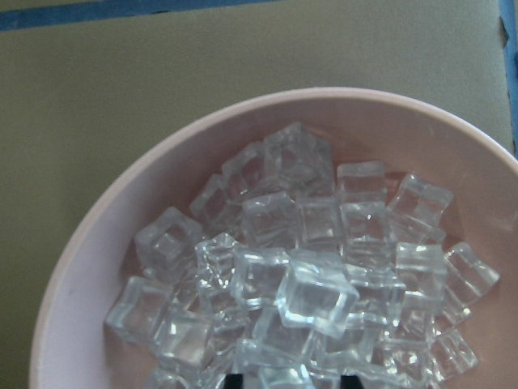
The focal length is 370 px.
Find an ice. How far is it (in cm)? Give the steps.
Position in the image: (269, 224)
Endpoints: (242, 220), (295, 220)
Apparent span = 295 - 242 = 53 px
True span ~ 2.5 cm
Depth = focal length * true span / apparent span = 370 * 2.5 / 53 = 17.5 cm
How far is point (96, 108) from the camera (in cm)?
20.9
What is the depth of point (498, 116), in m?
0.24
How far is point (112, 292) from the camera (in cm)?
16.4
